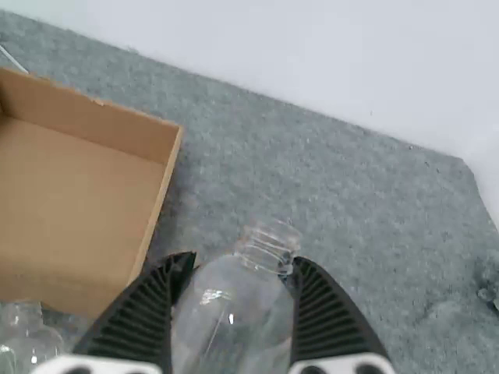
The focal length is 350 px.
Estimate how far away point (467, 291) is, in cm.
36.6
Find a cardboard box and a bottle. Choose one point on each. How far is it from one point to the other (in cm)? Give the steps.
Cardboard box: pixel (87, 163), depth ≈ 30.1 cm
Bottle: pixel (232, 325), depth ≈ 11.5 cm
Gap in the image plane ≈ 15.1 cm
Depth gap = 30.1 - 11.5 = 18.6 cm
Straight-line distance = √(gap in the image plane² + depth gap²) = √(15.1² + 18.6²) = 24.0 cm
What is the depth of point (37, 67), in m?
0.35
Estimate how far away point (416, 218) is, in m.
0.41
